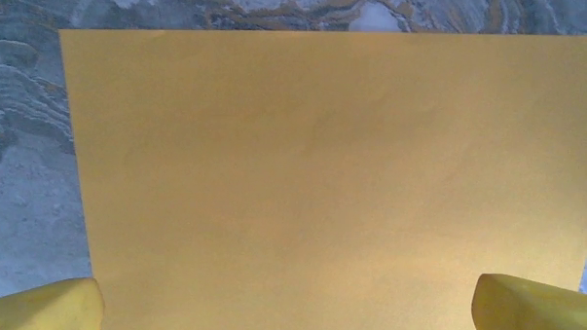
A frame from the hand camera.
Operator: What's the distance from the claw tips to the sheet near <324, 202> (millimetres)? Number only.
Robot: 52
